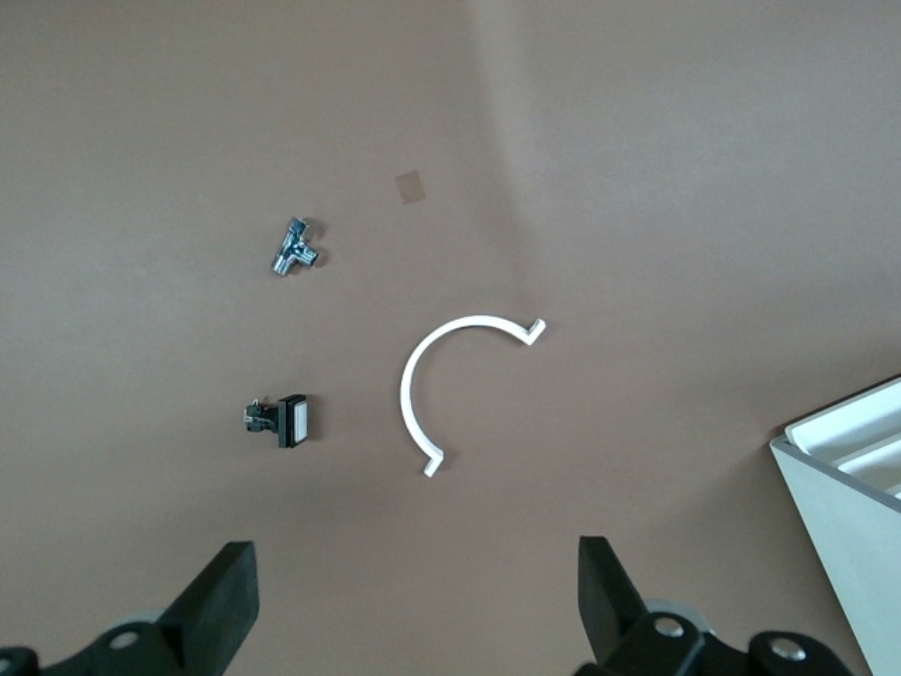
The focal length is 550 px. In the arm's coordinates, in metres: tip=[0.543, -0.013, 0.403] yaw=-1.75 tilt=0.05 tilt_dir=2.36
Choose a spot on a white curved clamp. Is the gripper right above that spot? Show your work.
White curved clamp: at (480, 320)
Where the gripper would land: (456, 352)
Offset right in the image ≈ 0.025 m
Offset up in the image ≈ 0.034 m
Image right, in the arm's axes = (cos(yaw), sin(yaw)) = (cos(-1.75), sin(-1.75)) = (-0.178, -0.984)
Image up, in the arm's axes = (-sin(yaw), cos(yaw)) = (0.984, -0.178)
Move = offset right × image right + offset up × image up = 0.025 × (-0.178, -0.984) + 0.034 × (0.984, -0.178) = (0.029, -0.031) m
Goal = tip + move = (0.543, -0.013) + (0.029, -0.031) = (0.572, -0.044) m
Length of the move = √(0.029² + (-0.031)²) = 0.042 m
Lined up (within 0.02 m)? 0.042 ≥ 0.02, so no
